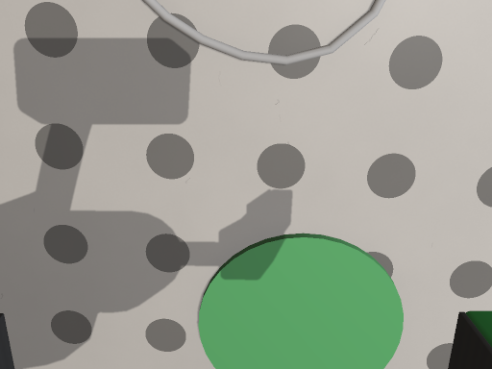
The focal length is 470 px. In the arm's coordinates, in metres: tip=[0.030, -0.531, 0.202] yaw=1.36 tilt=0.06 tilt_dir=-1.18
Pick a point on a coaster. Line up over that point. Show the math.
Coaster: pixel (301, 307)
Spot straight below the gripper: (247, 153)
Gap right in the image ≈ 0.027 m
Gap up in the image ≈ -0.077 m
Image right, in the arm's axes = (cos(yaw), sin(yaw)) = (cos(1.36), sin(1.36)) = (0.209, 0.978)
Image up, in the arm's axes = (-sin(yaw), cos(yaw)) = (-0.978, 0.209)
Move = gap right * image right + gap up * image up = 0.027 * (0.209, 0.978) + (-0.077) * (-0.978, 0.209) = (0.081, 0.010) m
Target = tip + move = (0.030, -0.531) + (0.081, 0.010) = (0.111, -0.521) m
Length of the move = sqrt(0.081^2 + 0.010^2) = 0.082 m
Lined up to begin with (within 0.02 m)? 0.082 >= 0.02, so no
